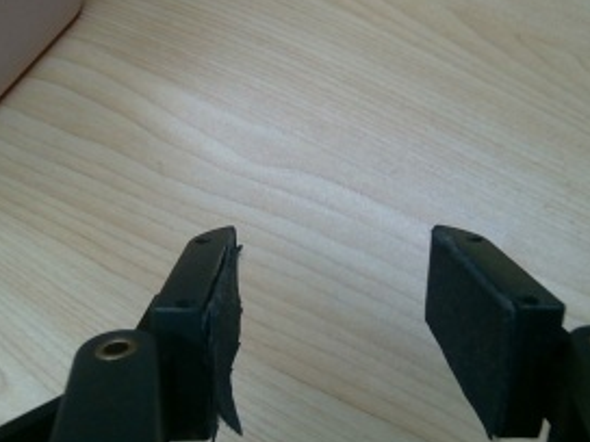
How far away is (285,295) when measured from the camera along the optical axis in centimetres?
17.8

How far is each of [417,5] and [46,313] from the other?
211 mm

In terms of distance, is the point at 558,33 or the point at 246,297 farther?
the point at 558,33

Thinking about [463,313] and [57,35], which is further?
[57,35]

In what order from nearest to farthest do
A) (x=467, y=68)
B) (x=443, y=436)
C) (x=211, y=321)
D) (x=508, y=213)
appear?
(x=211, y=321)
(x=443, y=436)
(x=508, y=213)
(x=467, y=68)

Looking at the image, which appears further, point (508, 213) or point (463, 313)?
point (508, 213)

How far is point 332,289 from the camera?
17.8cm

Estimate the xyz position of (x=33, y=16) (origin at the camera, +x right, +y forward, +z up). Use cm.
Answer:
(-11.5, 20.6, 9.0)

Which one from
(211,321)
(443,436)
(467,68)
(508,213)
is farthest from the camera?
(467,68)

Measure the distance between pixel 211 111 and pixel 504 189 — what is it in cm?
12.8

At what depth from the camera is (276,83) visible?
21.3cm

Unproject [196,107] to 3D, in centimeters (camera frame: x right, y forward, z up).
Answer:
(-4.4, 21.0, 5.0)

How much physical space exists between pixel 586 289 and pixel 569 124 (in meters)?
0.07

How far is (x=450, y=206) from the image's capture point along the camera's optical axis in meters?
0.19

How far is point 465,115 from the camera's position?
20.3 cm

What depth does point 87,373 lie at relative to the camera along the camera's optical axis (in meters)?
0.06

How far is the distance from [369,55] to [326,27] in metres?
0.03

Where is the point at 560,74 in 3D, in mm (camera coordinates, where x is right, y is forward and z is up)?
(117, 208, 65)

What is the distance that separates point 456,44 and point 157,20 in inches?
5.58

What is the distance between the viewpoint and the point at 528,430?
73 mm

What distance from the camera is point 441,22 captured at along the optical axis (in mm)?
221

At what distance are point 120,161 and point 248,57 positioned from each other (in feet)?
0.25

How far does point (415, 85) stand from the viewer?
209 mm
